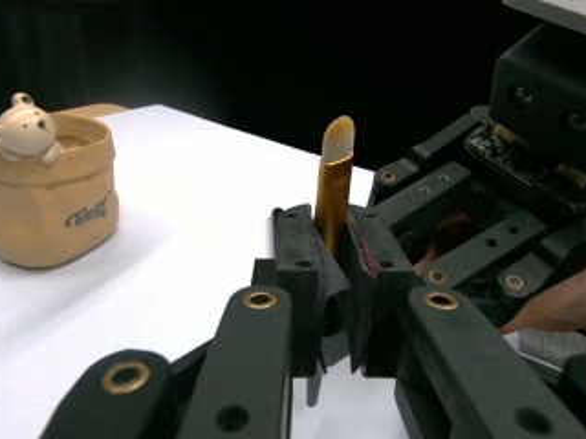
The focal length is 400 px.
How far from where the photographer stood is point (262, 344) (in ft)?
0.200

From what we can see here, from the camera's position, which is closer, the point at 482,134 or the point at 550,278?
the point at 550,278

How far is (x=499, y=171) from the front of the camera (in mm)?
142

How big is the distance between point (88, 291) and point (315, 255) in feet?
0.672

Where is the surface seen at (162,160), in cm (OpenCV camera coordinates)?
(-13.8, -6.3, 41.8)

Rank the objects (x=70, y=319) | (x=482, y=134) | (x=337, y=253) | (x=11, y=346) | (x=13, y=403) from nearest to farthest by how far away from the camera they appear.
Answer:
1. (x=337, y=253)
2. (x=482, y=134)
3. (x=13, y=403)
4. (x=11, y=346)
5. (x=70, y=319)

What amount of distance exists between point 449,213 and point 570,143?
4.7 cm

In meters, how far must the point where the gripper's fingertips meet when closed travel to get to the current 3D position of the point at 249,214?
0.239

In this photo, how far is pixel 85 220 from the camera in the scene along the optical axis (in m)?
0.252

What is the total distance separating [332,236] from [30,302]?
0.204m

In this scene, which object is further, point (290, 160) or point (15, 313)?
point (290, 160)

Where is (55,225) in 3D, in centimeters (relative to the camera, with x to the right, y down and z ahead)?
(-14.3, 0.4, 23.7)

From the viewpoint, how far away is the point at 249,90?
92.0 centimetres

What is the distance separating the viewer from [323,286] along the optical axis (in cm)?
8.8

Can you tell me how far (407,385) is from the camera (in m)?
0.077

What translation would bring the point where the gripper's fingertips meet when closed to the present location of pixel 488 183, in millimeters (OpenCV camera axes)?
(64, -21, 34)

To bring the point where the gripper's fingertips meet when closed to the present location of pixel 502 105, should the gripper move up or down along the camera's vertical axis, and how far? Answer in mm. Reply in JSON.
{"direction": "up", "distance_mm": 47}

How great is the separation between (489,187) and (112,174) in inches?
9.16

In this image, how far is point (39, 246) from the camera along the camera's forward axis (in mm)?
236

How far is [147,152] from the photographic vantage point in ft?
1.401

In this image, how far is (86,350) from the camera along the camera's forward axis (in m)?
0.206

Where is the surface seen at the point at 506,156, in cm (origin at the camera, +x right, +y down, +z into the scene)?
(7.7, -2.3, 14.3)

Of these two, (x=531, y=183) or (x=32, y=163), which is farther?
(x=32, y=163)

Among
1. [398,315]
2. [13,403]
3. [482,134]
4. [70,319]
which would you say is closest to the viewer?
[398,315]

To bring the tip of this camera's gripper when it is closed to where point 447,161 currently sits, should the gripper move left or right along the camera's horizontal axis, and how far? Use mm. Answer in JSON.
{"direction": "right", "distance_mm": 53}

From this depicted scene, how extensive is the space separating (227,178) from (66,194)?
18.4 centimetres

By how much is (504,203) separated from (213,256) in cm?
20.2
